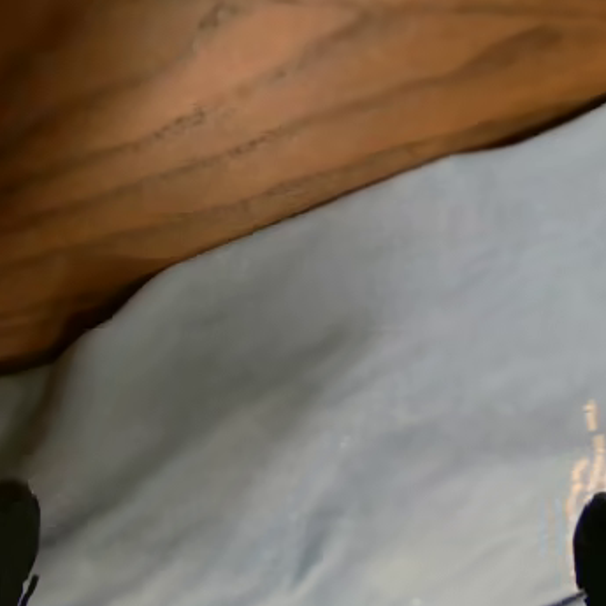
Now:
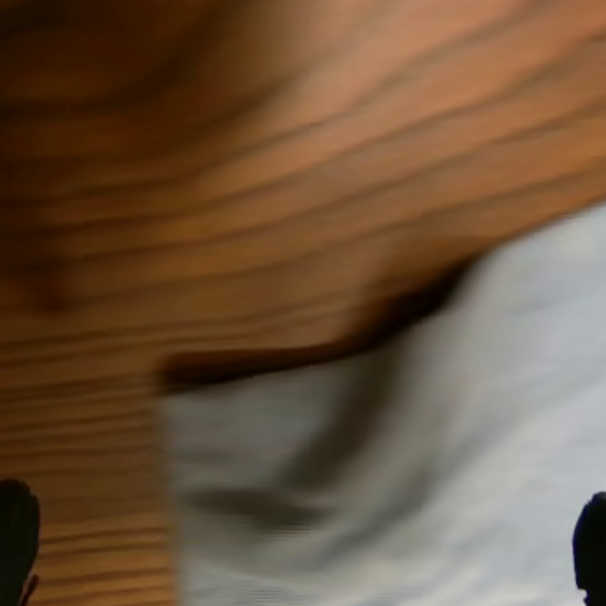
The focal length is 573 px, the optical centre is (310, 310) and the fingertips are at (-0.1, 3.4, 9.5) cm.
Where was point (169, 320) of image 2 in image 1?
out of view
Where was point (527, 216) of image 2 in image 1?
[195, 242]
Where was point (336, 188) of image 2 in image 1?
[8, 215]
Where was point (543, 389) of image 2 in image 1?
[234, 393]
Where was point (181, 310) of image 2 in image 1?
out of view
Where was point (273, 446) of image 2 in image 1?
out of view
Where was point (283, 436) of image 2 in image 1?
out of view
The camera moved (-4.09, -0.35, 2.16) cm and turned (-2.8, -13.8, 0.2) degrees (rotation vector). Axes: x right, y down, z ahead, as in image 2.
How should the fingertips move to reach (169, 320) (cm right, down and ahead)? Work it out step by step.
In image 1: out of view, so can't triangulate
Estimated depth ≈ 12.2 cm
Right of the camera = (x - centre x) × depth / focal length = (169 - 310) × 12.2 / 573 = -3.0 cm
Down from the camera = (y - centre y) × depth / focal length = (320 - 310) × 12.2 / 573 = 0.2 cm
Offset = (right, down, depth) - fingertips = (-3.0, 0.2, 12.2) - (-0.1, 3.4, 9.5) = (-2.9, -3.2, 2.7) cm
Is that point where the fingertips would close? no
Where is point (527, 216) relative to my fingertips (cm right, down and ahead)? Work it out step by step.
In image 1: (195, 242)
Lens distortion: small
Without the rotation = (195, 242) rotated by (2.8, 13.8, -0.2) degrees = (334, 215)
Disparity in x = 334 - 527 = -193 px
Pixels from centre = 334 - 310 = 24 px
Depth = (focal length × move right - pixels from centre × move ahead) / disparity = (573 × (-4.09) - 24 × 2.16) / (-193) = (-2343.57 - 51.84) / (-193) = -2395.41 / (-193) = 12.4 cm
Right of the camera = (x - centre x) × depth / focal length = (527 - 310) × 12.4 / 573 = 4.7 cm
Down from the camera = (y - centre y) × depth / focal length = (216 - 310) × 12.4 / 573 = -2.0 cm
Offset = (right, down, depth) - fingertips = (4.7, -2.0, 12.4) - (-0.1, 3.4, 9.5) = (4.8, -5.4, 2.9) cm
Is that point where the fingertips would close? no
